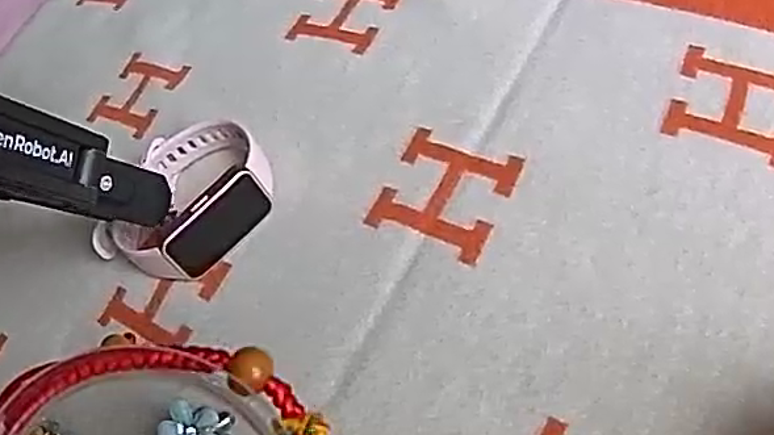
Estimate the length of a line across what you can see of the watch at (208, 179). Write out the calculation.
True span ~ 6.8 cm
Edge pixels: (146, 275), (242, 128)
Apparent span = sqrt((242 - 146)**2 + (275 - 128)**2) = 176 px
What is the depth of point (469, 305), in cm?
24.4
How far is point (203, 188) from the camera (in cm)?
30.4
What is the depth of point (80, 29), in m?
0.431
